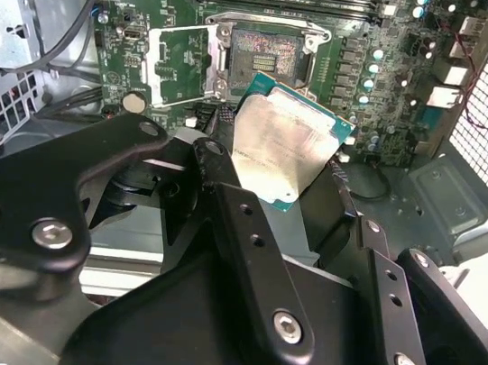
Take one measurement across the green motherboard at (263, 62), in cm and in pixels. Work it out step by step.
Actual span ≈ 28.6 cm
Endpoints: (99, 62), (434, 62)
Apparent span = 434 − 99 = 335 px
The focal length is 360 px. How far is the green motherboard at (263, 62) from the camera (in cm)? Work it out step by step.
Depth = focal length × actual span ÷ apparent span = 360 × 28.6 ÷ 335 = 30.7 cm
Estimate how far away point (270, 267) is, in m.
0.07
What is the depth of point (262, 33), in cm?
28.9
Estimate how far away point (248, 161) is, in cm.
14.8
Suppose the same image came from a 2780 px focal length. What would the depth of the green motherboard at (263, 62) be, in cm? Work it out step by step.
Depth = focal length × actual span ÷ apparent span = 2780 × 28.6 ÷ 335 = 237.3 cm
